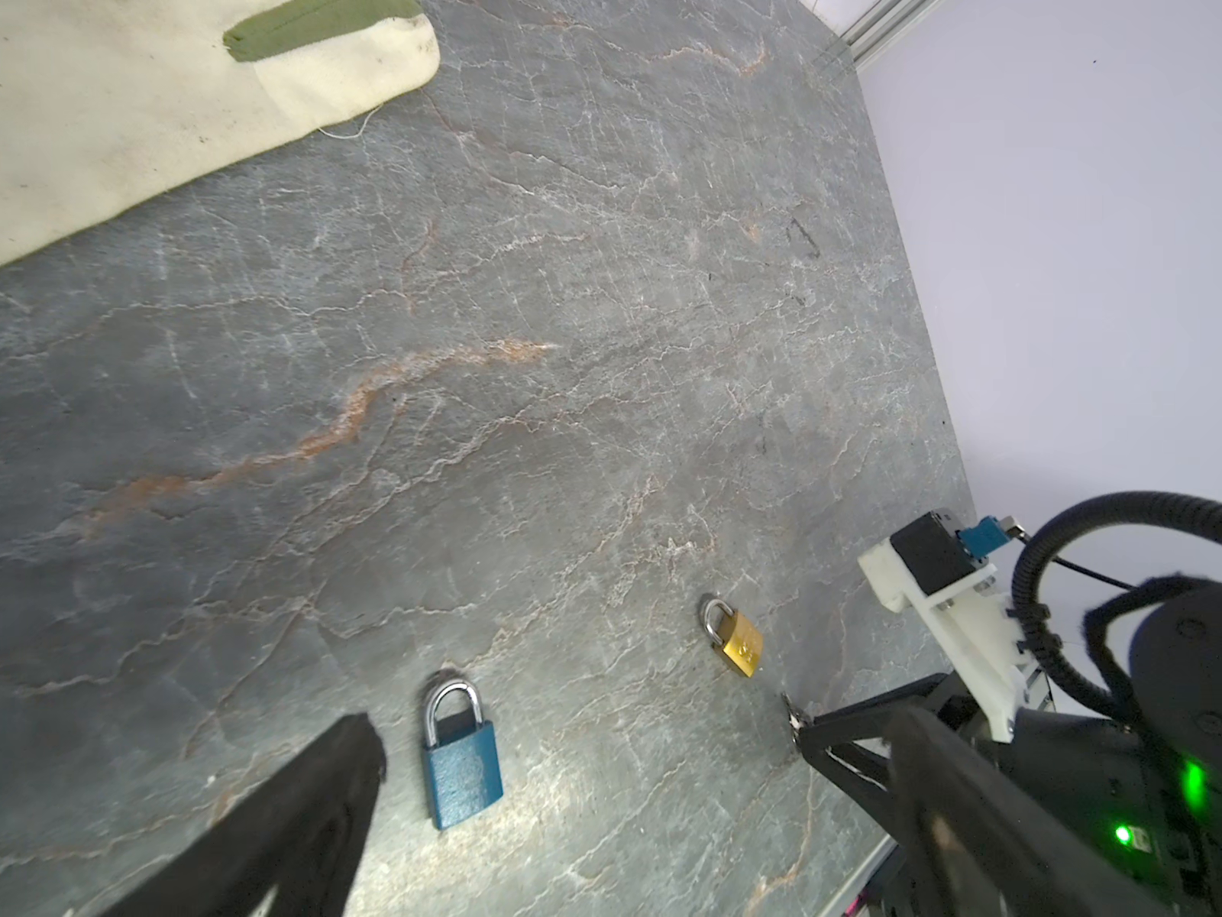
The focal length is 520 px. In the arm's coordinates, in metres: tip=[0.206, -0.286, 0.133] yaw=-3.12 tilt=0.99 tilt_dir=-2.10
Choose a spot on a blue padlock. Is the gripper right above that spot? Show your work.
Blue padlock: pixel (461, 766)
Where the gripper would land: (406, 699)
Offset right in the picture ≈ 0.019 m
Offset up in the picture ≈ -0.020 m
Picture right, in the arm's axes = (cos(yaw), sin(yaw)) = (cos(-3.12), sin(-3.12)) = (-1.000, -0.022)
Picture up, in the arm's axes = (-sin(yaw), cos(yaw)) = (0.022, -1.000)
Move = offset right × picture right + offset up × picture up = 0.019 × (-1.000, -0.022) + (-0.020) × (0.022, -1.000) = (-0.019, 0.020) m
Target = tip + move = (0.206, -0.286) + (-0.019, 0.020) = (0.187, -0.266) m
Distance to move = √((-0.019)² + 0.020²) = 0.028 m
Lined up (within 0.02 m)? 0.028 ≥ 0.02, so no
